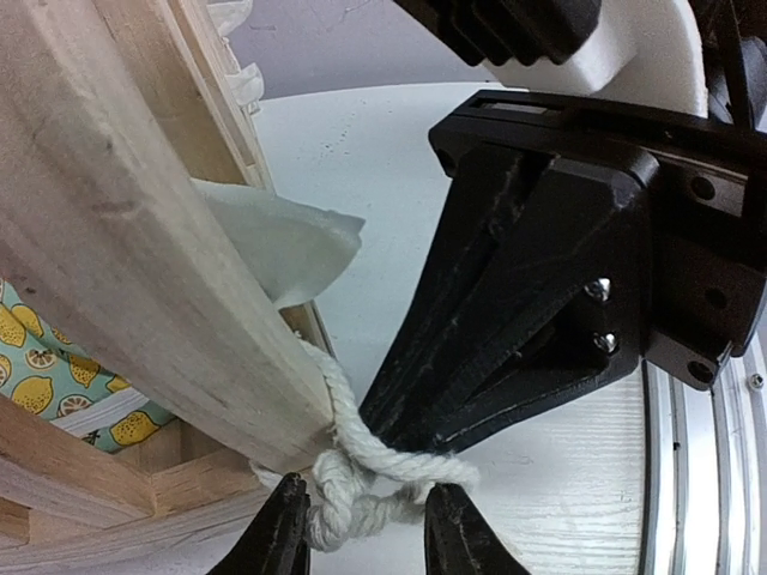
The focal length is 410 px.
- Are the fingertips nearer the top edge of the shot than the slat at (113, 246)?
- no
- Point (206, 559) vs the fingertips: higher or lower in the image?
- lower
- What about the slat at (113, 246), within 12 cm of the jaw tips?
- yes
